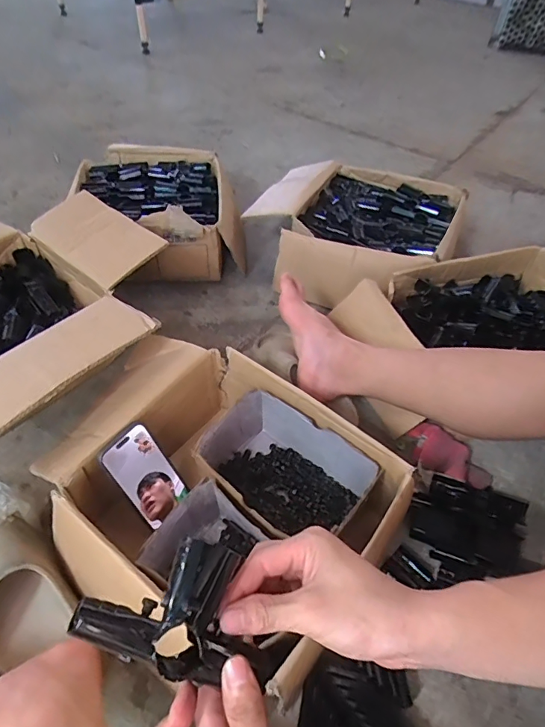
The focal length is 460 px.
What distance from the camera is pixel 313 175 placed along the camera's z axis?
1074 mm

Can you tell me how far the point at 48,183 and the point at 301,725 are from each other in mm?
1331

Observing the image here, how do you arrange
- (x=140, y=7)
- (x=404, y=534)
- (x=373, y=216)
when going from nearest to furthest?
(x=404, y=534)
(x=373, y=216)
(x=140, y=7)

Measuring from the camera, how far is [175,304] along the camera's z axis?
36.86 inches

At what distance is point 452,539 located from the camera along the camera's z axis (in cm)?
60.2

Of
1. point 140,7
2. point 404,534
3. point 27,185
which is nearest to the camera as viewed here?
point 404,534

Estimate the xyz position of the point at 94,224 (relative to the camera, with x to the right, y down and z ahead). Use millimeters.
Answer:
(-329, -258, 844)

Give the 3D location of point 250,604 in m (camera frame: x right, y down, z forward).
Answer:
(-0.015, 0.159, 0.302)

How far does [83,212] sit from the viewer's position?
87.0 centimetres

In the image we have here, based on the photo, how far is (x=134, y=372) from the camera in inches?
26.78

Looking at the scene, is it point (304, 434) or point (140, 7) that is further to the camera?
point (140, 7)

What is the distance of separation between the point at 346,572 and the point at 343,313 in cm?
54.6

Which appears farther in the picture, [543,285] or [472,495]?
[543,285]

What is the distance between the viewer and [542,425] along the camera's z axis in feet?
1.788

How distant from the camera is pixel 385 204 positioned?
3.413 ft

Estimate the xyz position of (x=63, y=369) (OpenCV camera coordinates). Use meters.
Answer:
(-0.271, 0.007, 0.590)

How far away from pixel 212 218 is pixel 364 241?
32.3cm

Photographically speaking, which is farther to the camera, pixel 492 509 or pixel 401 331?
pixel 401 331

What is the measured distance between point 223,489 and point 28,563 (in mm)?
226

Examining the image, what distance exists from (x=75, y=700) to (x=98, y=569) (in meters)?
0.115

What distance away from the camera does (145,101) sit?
5.368 ft

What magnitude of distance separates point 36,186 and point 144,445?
39.71 inches

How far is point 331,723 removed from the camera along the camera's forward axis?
46.0 centimetres
